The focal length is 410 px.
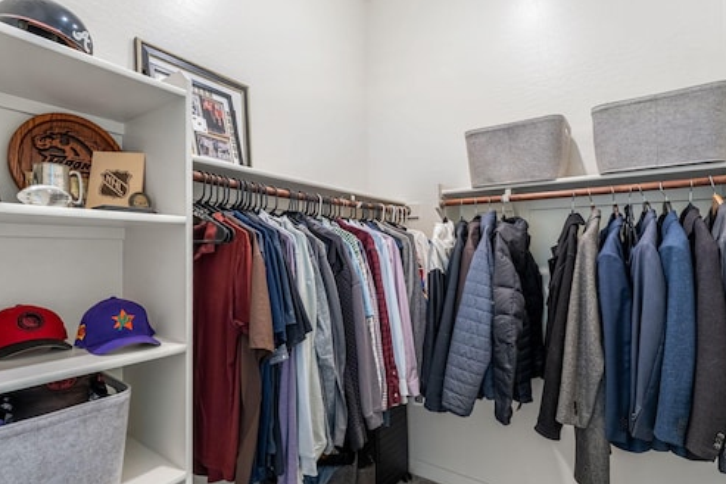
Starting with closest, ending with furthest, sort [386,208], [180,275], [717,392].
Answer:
[180,275] → [717,392] → [386,208]

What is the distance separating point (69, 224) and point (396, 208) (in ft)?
5.07

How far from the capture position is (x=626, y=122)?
1.68 metres

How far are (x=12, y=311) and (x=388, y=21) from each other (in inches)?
99.5

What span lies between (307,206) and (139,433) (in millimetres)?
1029

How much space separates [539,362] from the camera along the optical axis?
1823mm

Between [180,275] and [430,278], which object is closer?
[180,275]

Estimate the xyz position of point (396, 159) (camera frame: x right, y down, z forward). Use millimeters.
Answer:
(202, -512, 2599)

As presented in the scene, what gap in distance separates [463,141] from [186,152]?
166 centimetres

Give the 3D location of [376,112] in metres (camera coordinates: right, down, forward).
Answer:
(0.07, -0.83, 2.69)

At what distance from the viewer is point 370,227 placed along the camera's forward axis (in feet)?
6.05

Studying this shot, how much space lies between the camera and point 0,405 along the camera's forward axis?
90cm

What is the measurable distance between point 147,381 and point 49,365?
36 cm

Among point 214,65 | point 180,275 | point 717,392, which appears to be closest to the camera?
point 180,275

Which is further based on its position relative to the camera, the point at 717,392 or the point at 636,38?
the point at 636,38

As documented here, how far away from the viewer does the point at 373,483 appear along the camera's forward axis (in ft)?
5.45

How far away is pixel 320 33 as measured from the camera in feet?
7.57

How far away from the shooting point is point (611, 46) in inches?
79.3

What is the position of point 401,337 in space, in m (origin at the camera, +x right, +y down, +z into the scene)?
(0.15, 0.39, 1.64)

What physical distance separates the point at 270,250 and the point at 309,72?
1383mm

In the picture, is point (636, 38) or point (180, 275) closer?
point (180, 275)

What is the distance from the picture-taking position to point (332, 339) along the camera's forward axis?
1.32 metres

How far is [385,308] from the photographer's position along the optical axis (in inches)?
63.9
